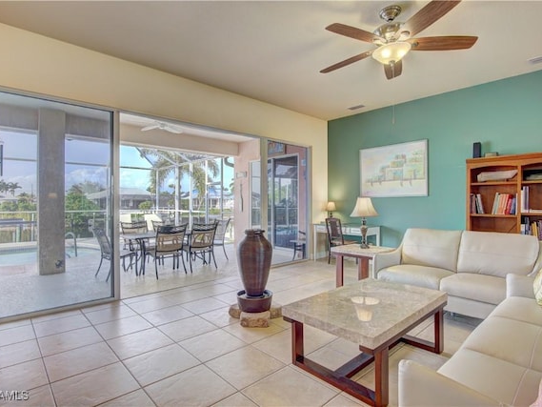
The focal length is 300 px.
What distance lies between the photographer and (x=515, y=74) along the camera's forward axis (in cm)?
410

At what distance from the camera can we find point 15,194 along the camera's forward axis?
3042mm

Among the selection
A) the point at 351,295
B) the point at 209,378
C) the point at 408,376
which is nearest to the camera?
the point at 408,376

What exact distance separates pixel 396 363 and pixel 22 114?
4161 mm

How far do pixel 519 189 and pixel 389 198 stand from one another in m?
1.89

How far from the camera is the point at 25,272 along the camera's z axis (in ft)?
10.2

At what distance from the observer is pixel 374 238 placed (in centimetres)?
570

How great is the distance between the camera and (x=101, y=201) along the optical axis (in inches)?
140

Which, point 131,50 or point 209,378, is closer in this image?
point 209,378

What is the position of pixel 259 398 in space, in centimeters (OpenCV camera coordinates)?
(-7, 118, 181)

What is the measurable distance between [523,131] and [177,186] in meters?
7.94

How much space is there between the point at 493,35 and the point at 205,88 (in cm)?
348

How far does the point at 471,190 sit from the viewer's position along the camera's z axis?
4464 mm

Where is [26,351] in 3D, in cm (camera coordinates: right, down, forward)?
(-195, 118, 237)

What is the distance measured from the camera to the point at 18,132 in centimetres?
305

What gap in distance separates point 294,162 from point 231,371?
15.6ft

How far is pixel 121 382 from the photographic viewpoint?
197 cm

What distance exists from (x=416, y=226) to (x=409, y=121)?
71.2 inches

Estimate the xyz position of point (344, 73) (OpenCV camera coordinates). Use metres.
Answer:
(0.97, -1.72, 4.00)

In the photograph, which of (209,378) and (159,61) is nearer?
(209,378)

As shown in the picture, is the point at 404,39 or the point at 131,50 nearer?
the point at 404,39

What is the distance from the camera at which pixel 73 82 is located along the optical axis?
325 centimetres

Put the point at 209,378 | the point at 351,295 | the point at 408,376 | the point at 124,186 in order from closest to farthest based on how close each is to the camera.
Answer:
the point at 408,376 < the point at 209,378 < the point at 351,295 < the point at 124,186
